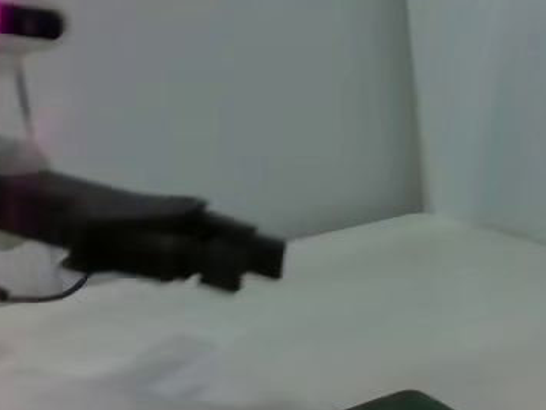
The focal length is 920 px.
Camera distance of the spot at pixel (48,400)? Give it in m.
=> 0.588 meters.
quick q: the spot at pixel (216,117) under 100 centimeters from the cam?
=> Yes.
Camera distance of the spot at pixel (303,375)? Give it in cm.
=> 57.8 centimeters.
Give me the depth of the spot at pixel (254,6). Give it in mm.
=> 829 millimeters.
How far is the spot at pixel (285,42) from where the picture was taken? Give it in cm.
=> 85.0 centimeters.
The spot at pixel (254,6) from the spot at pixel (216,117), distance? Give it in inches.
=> 4.1 inches.
